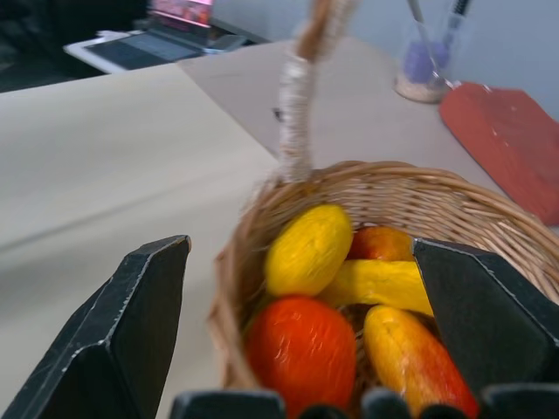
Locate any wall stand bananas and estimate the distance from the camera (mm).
I'd need a view that shows the wall stand bananas, and this one doesn't.
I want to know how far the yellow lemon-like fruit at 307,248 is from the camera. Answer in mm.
It's 208mm away.
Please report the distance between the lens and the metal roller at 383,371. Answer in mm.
I can't tell, because I don't see any metal roller.
